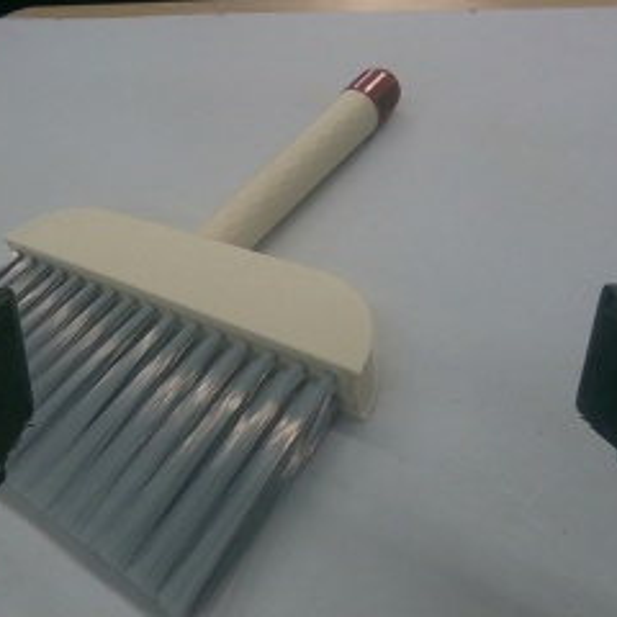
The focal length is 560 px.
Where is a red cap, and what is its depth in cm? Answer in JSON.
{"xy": [376, 83], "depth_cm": 26.3}
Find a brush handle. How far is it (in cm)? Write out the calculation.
Pixel: (240, 224)
Opposite edges: (288, 147), (320, 180)
Span in pixels = √((320 - 288)² + (180 - 147)²) = 46 px
Physical span ≈ 1.9 cm
Depth = focal length × physical span / span in pixels = 560 × 1.9 / 46 = 23.1 cm
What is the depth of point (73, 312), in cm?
19.2
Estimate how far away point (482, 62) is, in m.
0.30
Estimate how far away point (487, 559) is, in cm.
12.2
